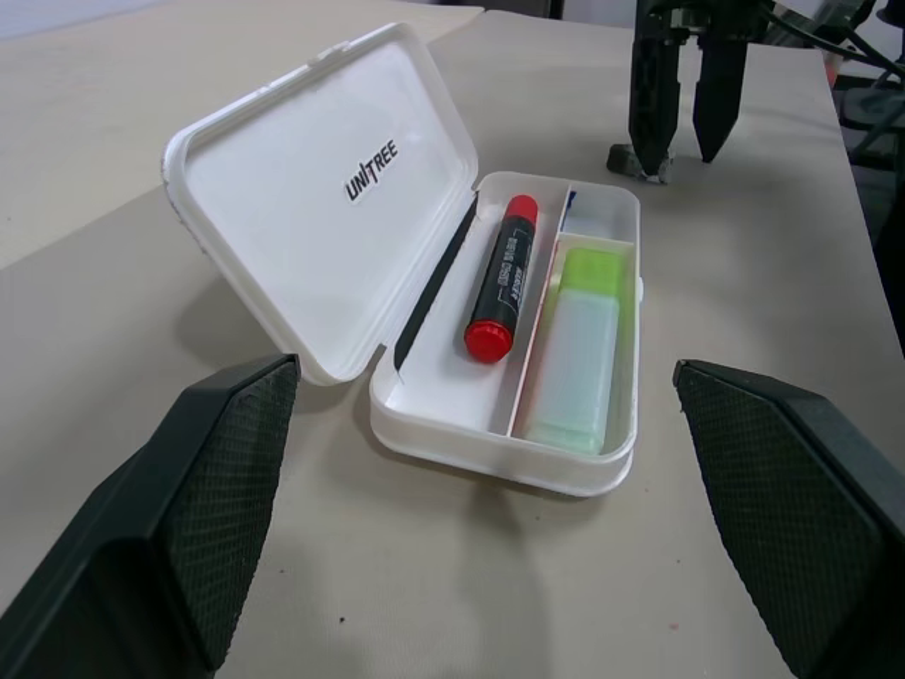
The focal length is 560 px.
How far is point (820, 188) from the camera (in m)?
0.35
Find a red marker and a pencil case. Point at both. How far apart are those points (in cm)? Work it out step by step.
Red marker: pixel (502, 277), depth ≈ 23.3 cm
Pencil case: pixel (327, 198), depth ≈ 20.0 cm
Offset across the image ≈ 7.0 cm
Depth offset = 23.3 − 20.0 = 3.3 cm
Distance = √(offset across the image² + depth offset²) = √(7.0² + 3.3²) = 7.7 cm
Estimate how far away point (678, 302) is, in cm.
25.7
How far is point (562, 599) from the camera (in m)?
0.15
